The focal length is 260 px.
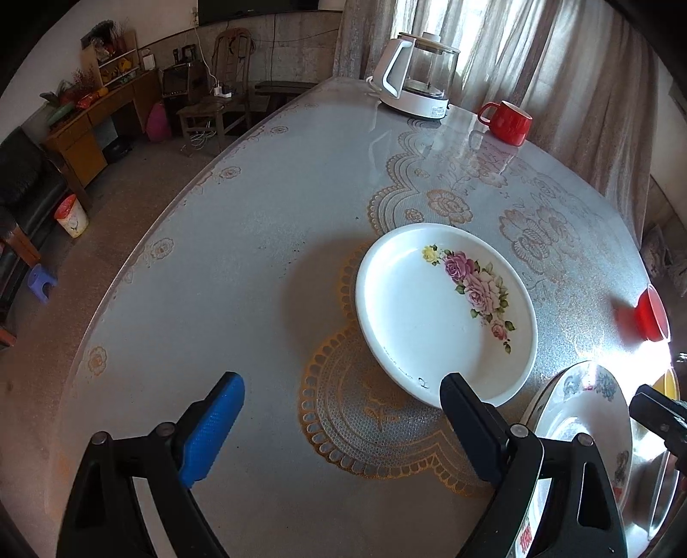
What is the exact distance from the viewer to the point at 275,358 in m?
0.170

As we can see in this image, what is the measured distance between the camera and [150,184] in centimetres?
135.8

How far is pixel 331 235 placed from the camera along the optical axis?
0.226 meters

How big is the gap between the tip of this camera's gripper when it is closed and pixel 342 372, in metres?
0.042

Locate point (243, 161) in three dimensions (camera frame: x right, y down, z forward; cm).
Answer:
(-11.8, -16.7, 27.3)

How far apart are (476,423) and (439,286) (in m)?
0.145

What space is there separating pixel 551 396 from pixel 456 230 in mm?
157

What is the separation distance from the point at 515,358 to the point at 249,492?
210 mm

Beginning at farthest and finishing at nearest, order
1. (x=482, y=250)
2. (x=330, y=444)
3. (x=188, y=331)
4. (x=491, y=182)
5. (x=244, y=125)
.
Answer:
1. (x=244, y=125)
2. (x=491, y=182)
3. (x=482, y=250)
4. (x=188, y=331)
5. (x=330, y=444)

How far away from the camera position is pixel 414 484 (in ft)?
0.448

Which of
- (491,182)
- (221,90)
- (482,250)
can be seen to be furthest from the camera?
(221,90)

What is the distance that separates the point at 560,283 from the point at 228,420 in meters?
0.352

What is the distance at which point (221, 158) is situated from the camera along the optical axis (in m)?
0.275

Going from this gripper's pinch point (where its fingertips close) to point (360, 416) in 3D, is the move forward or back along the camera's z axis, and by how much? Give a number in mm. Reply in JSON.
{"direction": "forward", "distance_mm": 27}

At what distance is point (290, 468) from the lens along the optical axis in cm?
13.7

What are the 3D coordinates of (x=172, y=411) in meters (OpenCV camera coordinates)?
(-0.115, 0.076, 0.142)

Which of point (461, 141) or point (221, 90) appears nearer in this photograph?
point (461, 141)

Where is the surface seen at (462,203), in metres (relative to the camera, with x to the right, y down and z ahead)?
(0.143, -0.114, 0.274)

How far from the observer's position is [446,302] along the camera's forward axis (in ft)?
0.654

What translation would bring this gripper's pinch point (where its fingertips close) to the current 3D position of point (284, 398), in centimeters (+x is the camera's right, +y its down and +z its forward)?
(-3.6, 2.8, 2.7)

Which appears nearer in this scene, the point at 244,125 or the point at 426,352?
the point at 426,352

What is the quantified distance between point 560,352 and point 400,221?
21.3 centimetres

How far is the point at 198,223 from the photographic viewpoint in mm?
220

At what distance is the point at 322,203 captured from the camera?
0.245 m

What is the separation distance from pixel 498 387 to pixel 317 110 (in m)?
0.464

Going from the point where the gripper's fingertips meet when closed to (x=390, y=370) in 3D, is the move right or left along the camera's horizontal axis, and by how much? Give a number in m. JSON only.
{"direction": "right", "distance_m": 0.028}

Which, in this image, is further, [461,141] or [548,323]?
[461,141]
